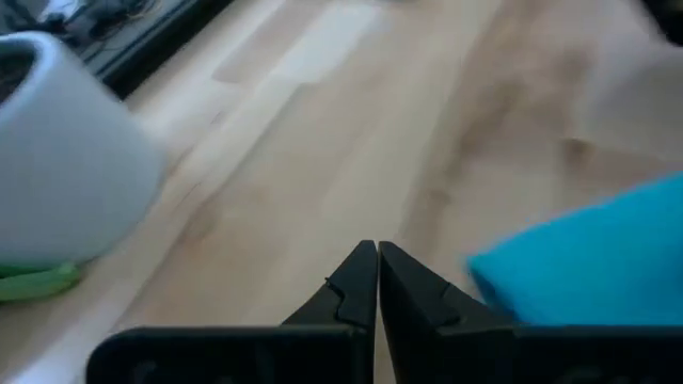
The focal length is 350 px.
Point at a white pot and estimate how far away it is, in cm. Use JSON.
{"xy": [59, 160], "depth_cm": 14.2}
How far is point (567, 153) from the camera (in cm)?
14.8
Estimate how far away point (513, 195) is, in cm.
14.3
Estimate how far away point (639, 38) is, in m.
0.175
